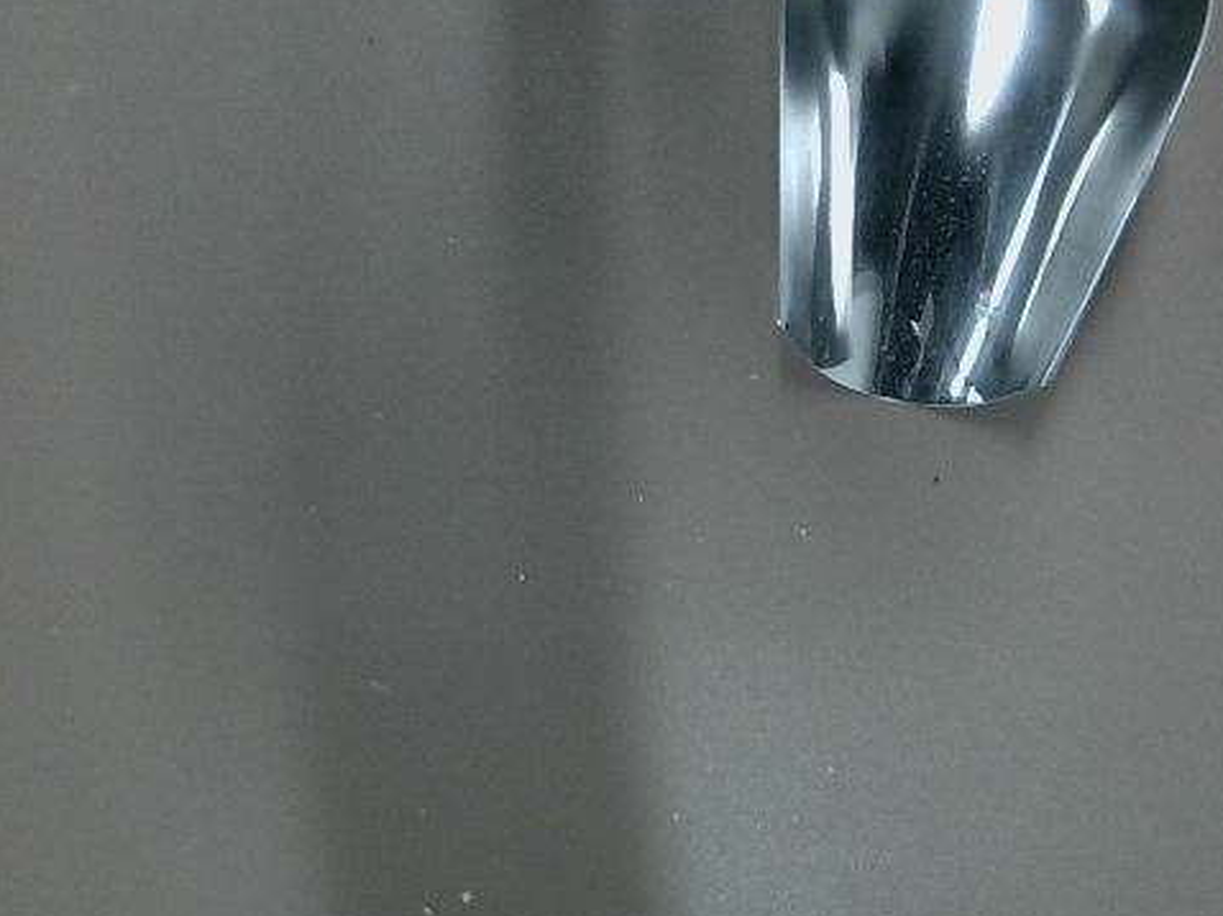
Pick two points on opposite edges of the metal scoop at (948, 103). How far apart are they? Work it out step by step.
True size: about 9.4 cm
Opposite edges: (785, 100), (1176, 108)
Apparent size = sqrt((1176 - 785)^2 + (108 - 100)^2) = 391 px
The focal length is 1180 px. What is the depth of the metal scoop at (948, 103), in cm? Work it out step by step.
Distance = focal length * true size / apparent size = 1180 * 9.4 / 391 = 28.4 cm
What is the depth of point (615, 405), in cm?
31.0
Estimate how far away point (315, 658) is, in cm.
31.3
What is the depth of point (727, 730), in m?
0.31
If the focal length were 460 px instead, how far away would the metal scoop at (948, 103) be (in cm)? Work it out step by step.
Distance = focal length * true size / apparent size = 460 * 9.4 / 391 = 11.1 cm
